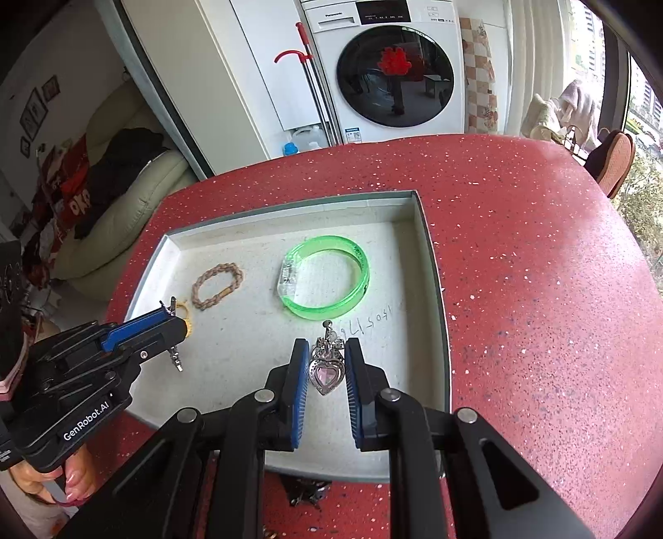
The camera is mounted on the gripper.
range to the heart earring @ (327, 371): 0.122m
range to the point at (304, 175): 0.315m
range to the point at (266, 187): 0.323m
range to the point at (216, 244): 0.277m
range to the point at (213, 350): 0.200m
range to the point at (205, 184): 0.390m
